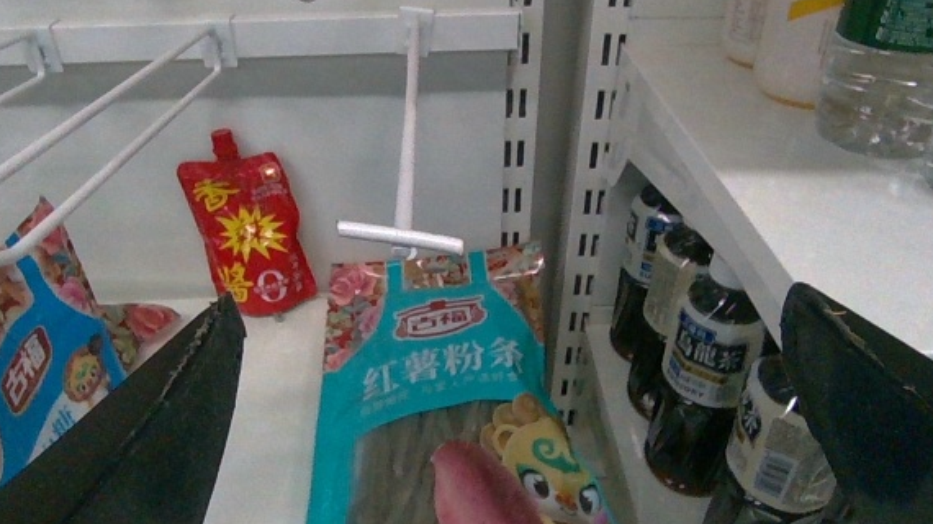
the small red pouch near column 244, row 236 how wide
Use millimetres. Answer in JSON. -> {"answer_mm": 90}
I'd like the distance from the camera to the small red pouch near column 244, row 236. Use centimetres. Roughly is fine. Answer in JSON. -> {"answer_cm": 58}
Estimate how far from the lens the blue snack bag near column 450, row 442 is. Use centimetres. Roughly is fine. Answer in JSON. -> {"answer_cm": 43}
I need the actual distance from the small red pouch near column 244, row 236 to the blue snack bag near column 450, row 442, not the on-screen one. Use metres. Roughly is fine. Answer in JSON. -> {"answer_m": 0.26}
